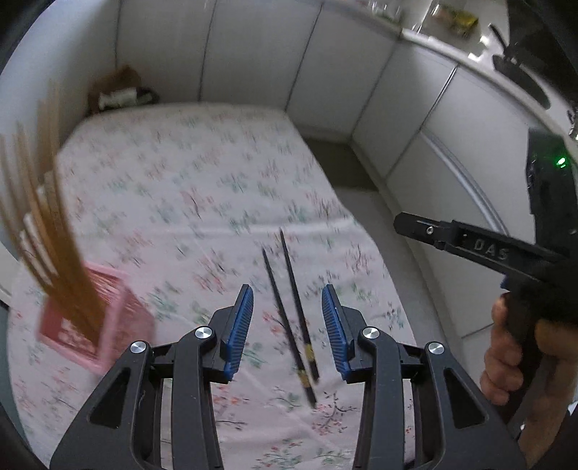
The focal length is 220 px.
<question>how far away is the point at <219, 172> from the camera in this shot
(a) 29.9 inches (b) 6.3 inches (c) 13.7 inches (d) 2.9 inches</question>
<answer>(c)</answer>
<question>I want to know how far the point at <225, 182> is from the camera.
(a) 19.4 inches (b) 13.4 inches</question>
<answer>(b)</answer>
<question>For this photo, is the point at <393, 149> or the point at <235, 214> closer to the camera?
(a) the point at <393, 149> (b) the point at <235, 214></question>
<answer>(b)</answer>
<question>Which one is closer to the lens, the point at <130, 317> or the point at <201, 116>, in this image?
(a) the point at <130, 317> (b) the point at <201, 116></question>
<answer>(a)</answer>
